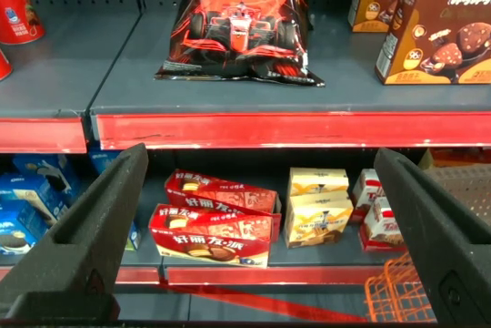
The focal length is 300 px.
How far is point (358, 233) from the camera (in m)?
0.729
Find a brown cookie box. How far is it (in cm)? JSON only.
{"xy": [455, 40], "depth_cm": 35.1}
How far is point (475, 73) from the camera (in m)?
0.383
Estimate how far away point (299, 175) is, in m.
0.667
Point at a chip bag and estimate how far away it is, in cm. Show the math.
Position in the image: (238, 39)
Endpoints: (171, 36), (306, 43)
Size in the image = √((306 − 171)² + (43 − 36)²) = 135 px
True size ≈ 16.7 cm
Depth = focal length × true size ÷ size in the image = 300 × 16.7 ÷ 135 = 37.1 cm
